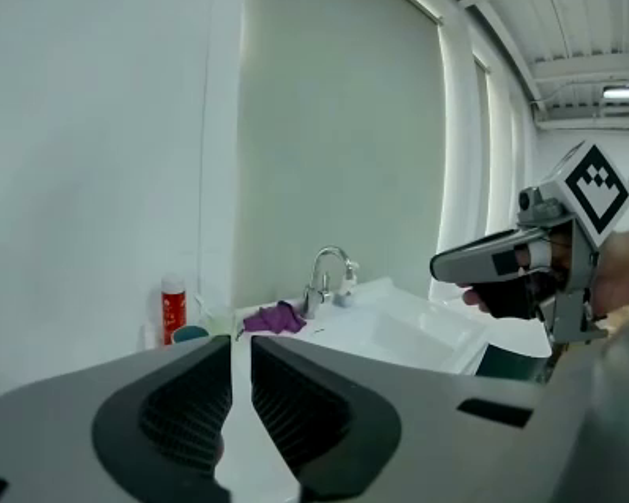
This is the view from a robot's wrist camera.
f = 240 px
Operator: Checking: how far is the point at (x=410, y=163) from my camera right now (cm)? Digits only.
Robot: 133.1
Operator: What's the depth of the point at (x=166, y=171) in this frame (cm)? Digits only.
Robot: 48.3
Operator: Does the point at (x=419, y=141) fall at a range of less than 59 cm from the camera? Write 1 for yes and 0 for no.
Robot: 0
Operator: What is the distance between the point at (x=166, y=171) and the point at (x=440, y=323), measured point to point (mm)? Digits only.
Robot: 1013
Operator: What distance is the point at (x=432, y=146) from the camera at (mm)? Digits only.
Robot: 1464
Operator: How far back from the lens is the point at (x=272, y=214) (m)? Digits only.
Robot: 0.863
